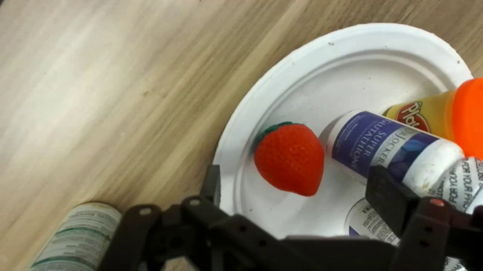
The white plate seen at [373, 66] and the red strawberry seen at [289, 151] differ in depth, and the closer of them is the red strawberry.
